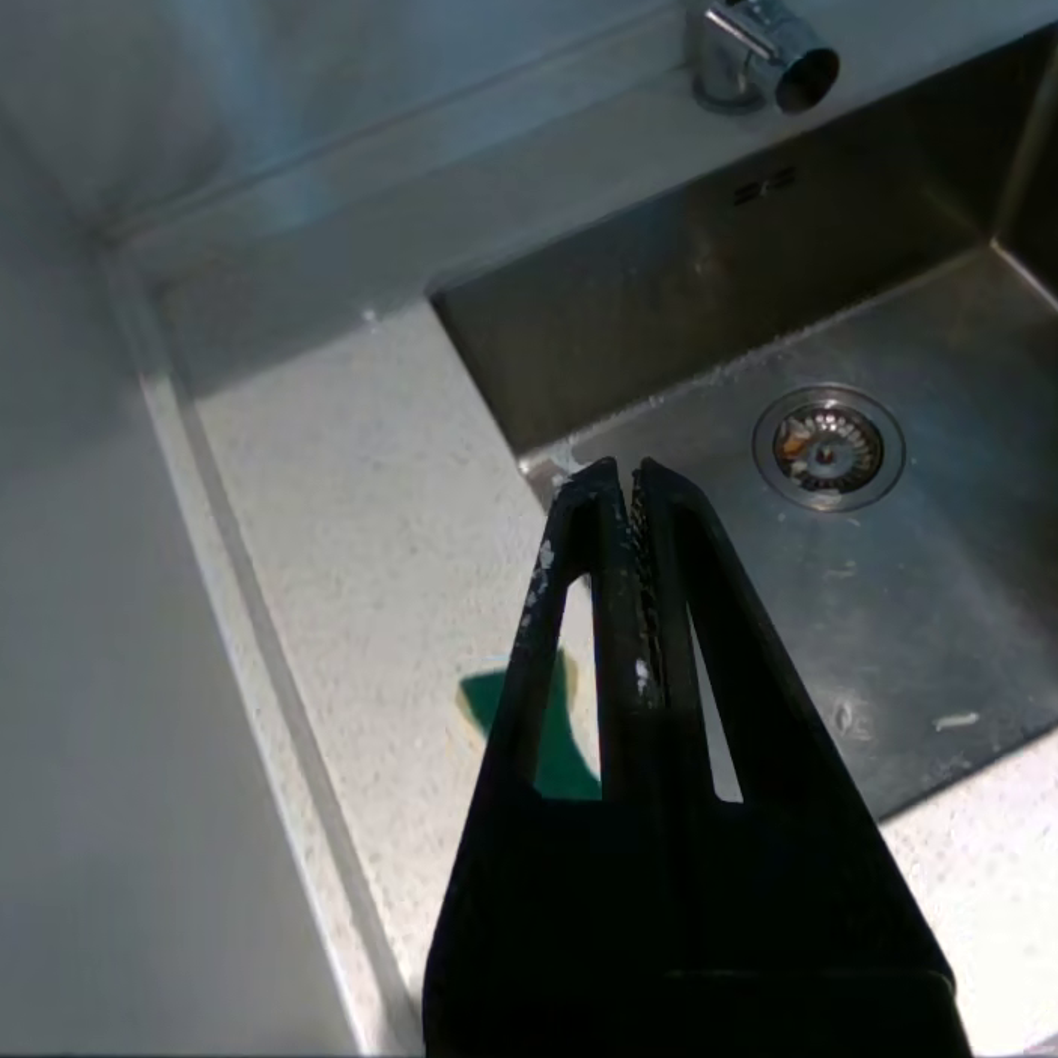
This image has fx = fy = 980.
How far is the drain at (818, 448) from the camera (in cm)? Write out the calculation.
Actual size ≈ 11.3 cm
Opposite edges: (754, 448), (902, 448)
Size in the image = 902 − 754 = 148 px
Depth = focal length × actual size / size in the image = 980 × 11.3 / 148 = 74.8 cm
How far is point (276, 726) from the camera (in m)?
0.439
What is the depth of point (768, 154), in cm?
63.4
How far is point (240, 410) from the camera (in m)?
0.544
